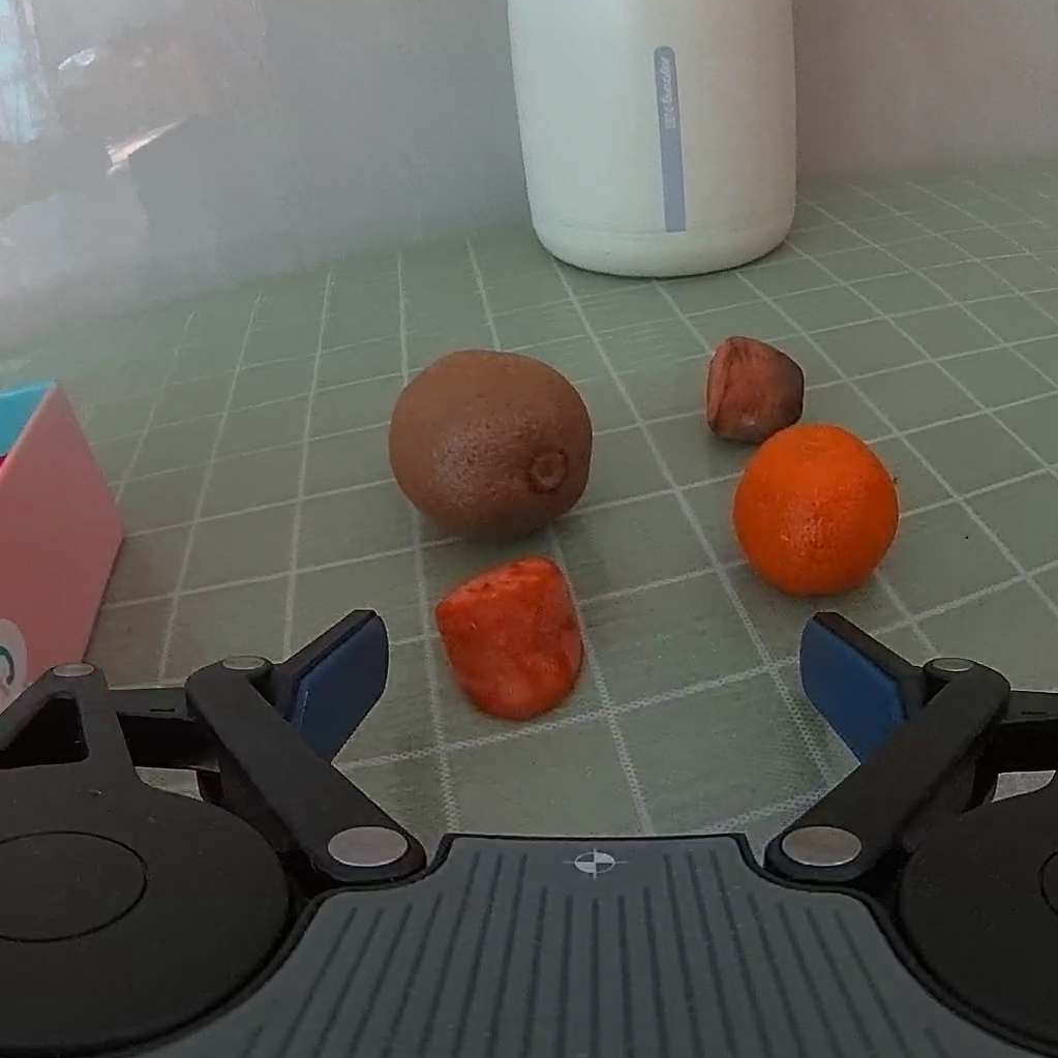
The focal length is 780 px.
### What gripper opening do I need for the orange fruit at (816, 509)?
1.5 inches.

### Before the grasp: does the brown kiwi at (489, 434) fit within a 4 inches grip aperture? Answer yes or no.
Yes.

